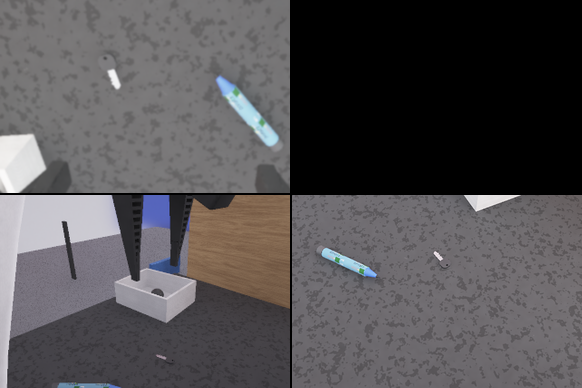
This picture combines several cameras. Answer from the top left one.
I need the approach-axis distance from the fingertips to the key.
About 8.8 inches along the axis.
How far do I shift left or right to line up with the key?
Approximately 3.1 inches left.
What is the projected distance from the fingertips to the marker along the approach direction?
8.5 inches or so.
